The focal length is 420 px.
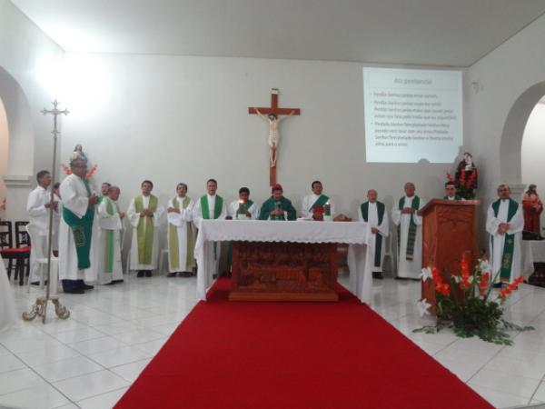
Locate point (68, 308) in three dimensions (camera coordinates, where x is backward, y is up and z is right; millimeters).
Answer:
(-4527, -1127, -2209)

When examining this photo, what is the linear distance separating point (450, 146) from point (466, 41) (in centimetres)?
199

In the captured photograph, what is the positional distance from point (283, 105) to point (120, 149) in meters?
3.25

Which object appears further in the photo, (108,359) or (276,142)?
(276,142)

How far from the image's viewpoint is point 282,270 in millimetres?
5074

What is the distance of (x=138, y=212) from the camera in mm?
7312

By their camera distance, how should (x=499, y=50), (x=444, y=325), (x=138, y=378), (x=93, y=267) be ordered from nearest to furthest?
(x=138, y=378), (x=444, y=325), (x=93, y=267), (x=499, y=50)

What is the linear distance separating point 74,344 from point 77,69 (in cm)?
634

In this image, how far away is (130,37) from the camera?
7.35 meters

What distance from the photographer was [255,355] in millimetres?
2975

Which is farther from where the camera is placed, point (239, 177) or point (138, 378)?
point (239, 177)

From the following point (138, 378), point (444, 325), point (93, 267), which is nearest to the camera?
point (138, 378)

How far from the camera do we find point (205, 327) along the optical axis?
374cm

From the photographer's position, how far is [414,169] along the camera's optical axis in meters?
8.25

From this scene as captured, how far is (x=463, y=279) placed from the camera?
3660mm

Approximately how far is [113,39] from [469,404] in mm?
7614

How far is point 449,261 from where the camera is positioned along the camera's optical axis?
4074 mm

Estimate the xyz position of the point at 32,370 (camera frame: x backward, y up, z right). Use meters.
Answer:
(-2.71, -1.07, -1.56)

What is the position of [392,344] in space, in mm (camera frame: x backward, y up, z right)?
(-3348, -1117, 964)

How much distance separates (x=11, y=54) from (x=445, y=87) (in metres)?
7.67

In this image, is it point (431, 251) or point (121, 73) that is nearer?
point (431, 251)

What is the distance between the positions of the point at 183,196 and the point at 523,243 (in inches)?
227

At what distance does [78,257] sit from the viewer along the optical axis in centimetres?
534
